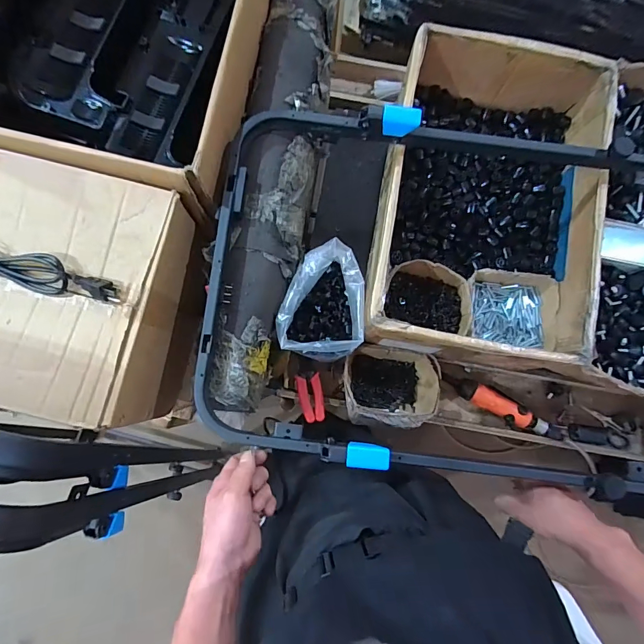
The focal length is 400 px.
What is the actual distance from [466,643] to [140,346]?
0.479 m

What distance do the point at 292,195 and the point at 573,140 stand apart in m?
0.578

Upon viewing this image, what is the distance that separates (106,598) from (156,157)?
1717mm

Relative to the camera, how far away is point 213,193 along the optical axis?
0.609 metres

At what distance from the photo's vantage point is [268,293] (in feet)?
2.063

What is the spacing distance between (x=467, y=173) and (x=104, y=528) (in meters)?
0.875

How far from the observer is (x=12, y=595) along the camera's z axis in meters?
1.341

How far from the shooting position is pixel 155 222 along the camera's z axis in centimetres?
55.1

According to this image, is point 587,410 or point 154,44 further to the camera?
point 587,410

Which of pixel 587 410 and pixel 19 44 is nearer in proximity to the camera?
pixel 19 44

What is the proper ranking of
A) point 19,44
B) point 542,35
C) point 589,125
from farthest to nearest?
1. point 542,35
2. point 589,125
3. point 19,44

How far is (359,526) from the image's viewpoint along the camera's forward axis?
419 mm

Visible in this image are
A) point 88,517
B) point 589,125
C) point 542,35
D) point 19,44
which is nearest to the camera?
point 88,517

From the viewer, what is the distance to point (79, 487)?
486mm

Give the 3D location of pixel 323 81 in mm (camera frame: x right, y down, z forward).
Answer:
(1, -389, 662)

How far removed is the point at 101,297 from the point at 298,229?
0.307 metres

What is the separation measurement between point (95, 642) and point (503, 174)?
2052 millimetres

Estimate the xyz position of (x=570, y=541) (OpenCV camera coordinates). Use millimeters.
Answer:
(312, 276, 498)

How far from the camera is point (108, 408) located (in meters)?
0.510

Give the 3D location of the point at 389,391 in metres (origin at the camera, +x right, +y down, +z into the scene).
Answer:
(0.131, 0.137, 0.773)

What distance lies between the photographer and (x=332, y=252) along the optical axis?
639 millimetres

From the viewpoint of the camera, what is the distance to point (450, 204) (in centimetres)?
79.2
